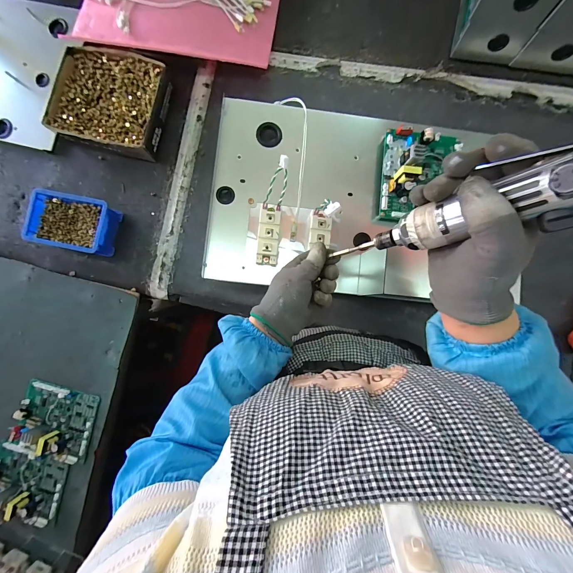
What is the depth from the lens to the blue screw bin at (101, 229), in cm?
53.7
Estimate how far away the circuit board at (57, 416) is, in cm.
52.8
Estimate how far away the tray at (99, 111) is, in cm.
55.0
